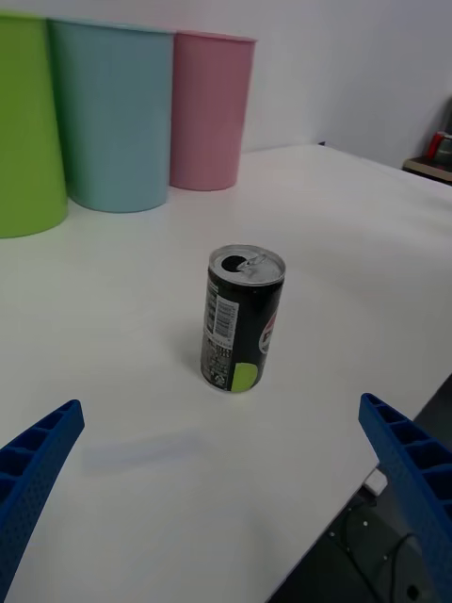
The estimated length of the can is 113 mm.
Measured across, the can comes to 49 mm.
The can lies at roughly 245 mm from the camera.
